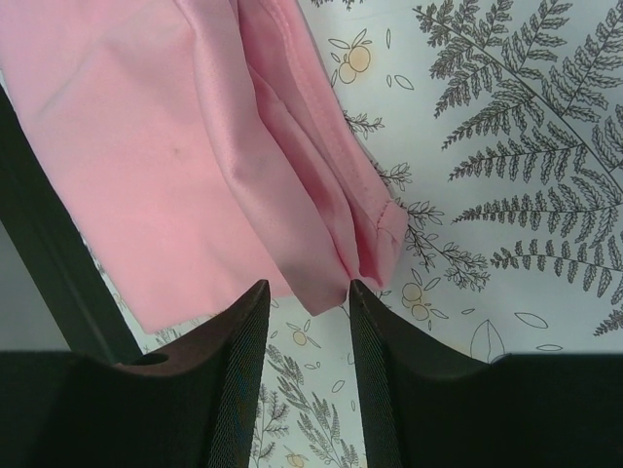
<question>can u tell if the pink cloth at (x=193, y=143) is left or right of gripper</question>
<answer>Left!</answer>
<question>How far is it, along the gripper's heading, from the fingertips to the pink cloth in cm?</question>
<answer>Approx. 7.3 cm.</answer>
